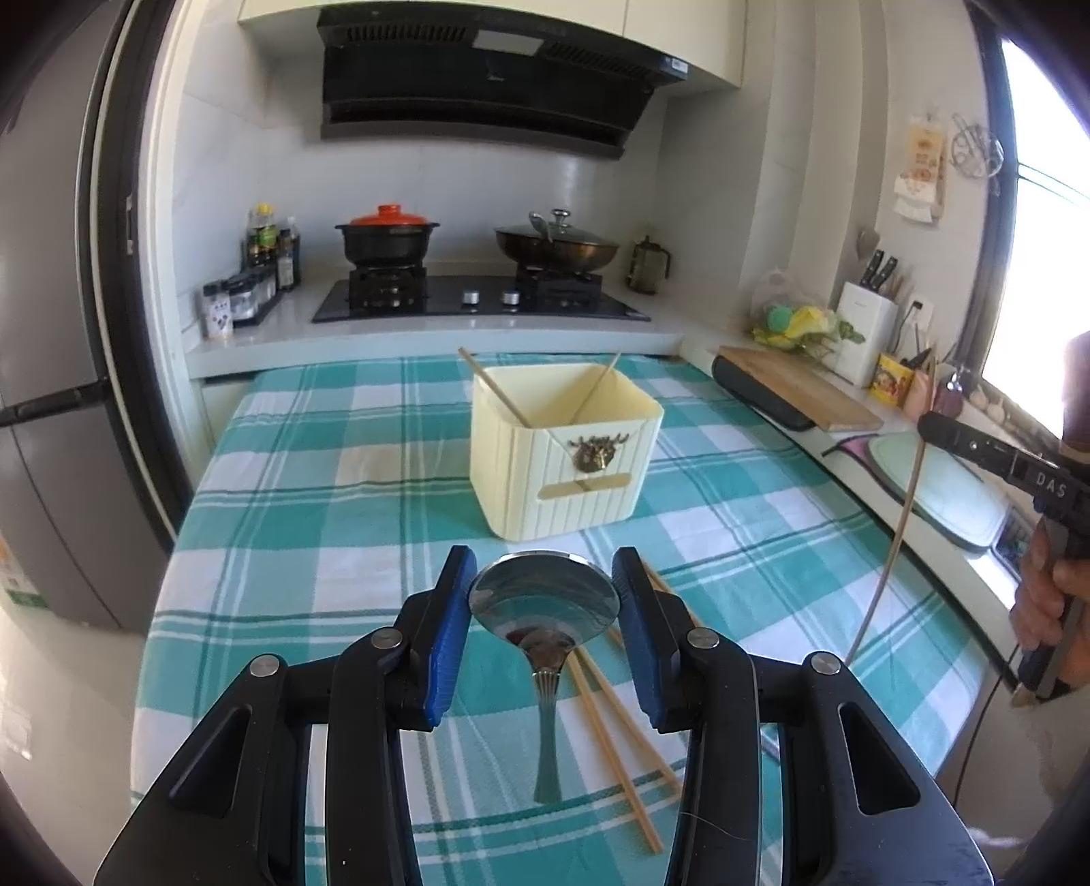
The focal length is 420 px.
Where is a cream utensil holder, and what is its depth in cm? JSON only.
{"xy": [531, 487], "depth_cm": 35.8}
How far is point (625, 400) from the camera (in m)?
0.432
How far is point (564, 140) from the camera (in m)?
0.975
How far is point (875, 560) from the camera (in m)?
0.405
